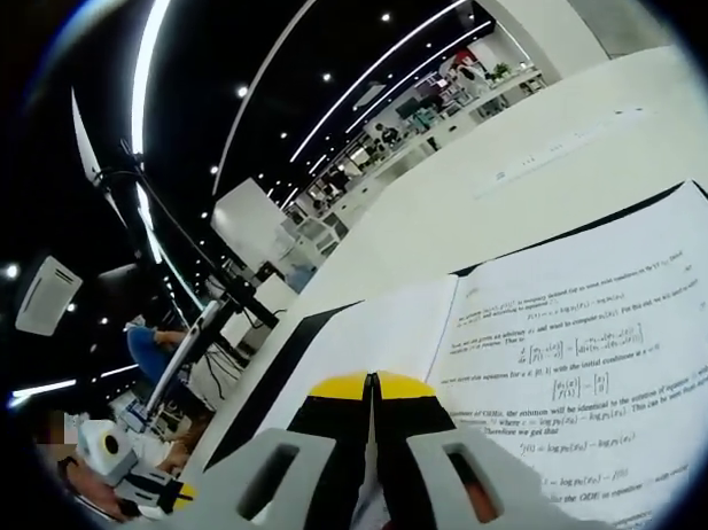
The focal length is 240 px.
Point <292, 327> appears at a camera distance of 42.1 centimeters.
A string stretched from point <292, 327> to point <573, 283> would measure 41.8 centimeters.
The direct distance between point <323, 391> and point <468, 358> works out to 7.2 centimeters.
Looking through the camera, point <323, 391> is about 8.8 centimeters away.
Between point <253, 427> and point <565, 236>, the distance is 35.2 centimeters.
The distance from the camera to point <468, 358> is 10.6 centimeters.
